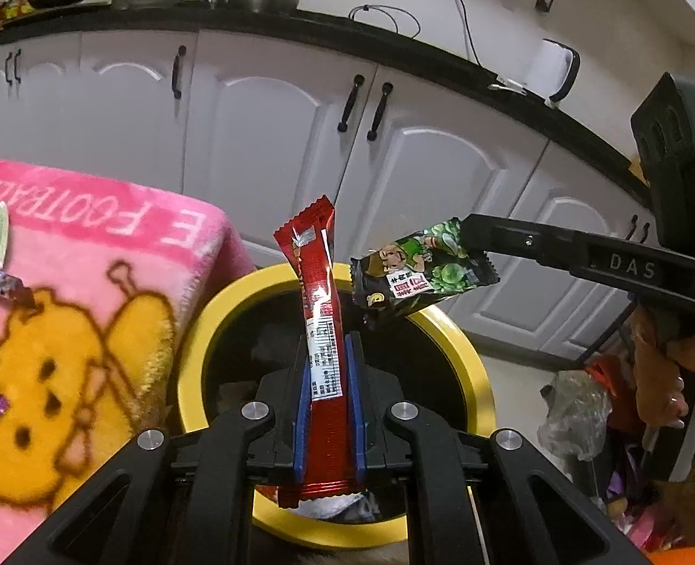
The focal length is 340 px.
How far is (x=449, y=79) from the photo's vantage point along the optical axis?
1.727 ft

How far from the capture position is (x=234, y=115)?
0.639 meters

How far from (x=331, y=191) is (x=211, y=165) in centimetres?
30.1

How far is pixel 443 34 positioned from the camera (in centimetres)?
87.8

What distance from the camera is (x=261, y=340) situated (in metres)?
0.351

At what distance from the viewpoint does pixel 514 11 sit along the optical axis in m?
0.762

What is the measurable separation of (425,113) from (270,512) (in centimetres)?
66.8

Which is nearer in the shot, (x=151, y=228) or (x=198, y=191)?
(x=151, y=228)

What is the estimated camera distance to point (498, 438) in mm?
69

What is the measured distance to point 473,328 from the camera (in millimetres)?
966

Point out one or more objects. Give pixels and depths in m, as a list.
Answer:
- yellow-rimmed bin (476,374): 0.299 m
- pink blanket (118,243): 0.221 m
- red wrapper (321,325): 0.107 m
- green packet (422,273): 0.180 m

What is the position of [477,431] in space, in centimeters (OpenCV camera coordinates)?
(11.4, 12.8, 25.6)

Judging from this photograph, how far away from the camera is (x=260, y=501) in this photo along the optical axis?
171 millimetres

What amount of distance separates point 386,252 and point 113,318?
0.175 meters

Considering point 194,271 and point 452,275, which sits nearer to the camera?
point 452,275

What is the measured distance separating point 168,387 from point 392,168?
616mm

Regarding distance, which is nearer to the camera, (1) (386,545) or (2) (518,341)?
(1) (386,545)

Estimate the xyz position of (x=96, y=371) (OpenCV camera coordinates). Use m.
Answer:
(-0.141, 0.053, 0.147)
